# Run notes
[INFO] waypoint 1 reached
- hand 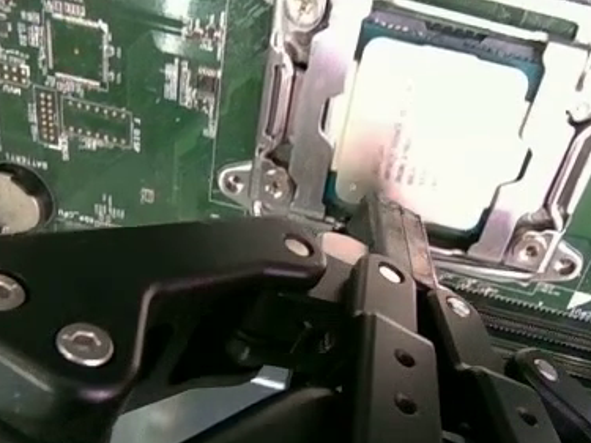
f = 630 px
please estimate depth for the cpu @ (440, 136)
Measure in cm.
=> 15.0 centimetres.
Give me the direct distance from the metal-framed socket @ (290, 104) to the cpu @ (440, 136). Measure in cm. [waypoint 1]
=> 3.7 centimetres.
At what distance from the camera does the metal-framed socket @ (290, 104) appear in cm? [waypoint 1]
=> 15.6 centimetres.
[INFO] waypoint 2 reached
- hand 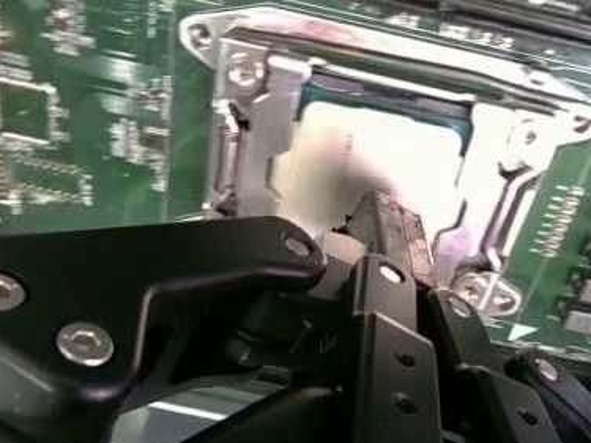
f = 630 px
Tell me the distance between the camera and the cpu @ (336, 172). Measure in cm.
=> 15.8 centimetres.
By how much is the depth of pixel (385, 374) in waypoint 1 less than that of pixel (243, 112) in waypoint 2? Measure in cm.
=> 7.3 centimetres.
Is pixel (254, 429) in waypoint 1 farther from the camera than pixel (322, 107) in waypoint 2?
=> No.
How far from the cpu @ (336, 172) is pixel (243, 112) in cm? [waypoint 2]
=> 2.7 centimetres.
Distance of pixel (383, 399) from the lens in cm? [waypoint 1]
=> 7.8 centimetres.
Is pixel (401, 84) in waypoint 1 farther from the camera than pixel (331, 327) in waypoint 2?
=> Yes.
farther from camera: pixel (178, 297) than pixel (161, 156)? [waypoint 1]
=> No.
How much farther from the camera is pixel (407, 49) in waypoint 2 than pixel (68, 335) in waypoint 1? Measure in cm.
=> 7.4 centimetres.
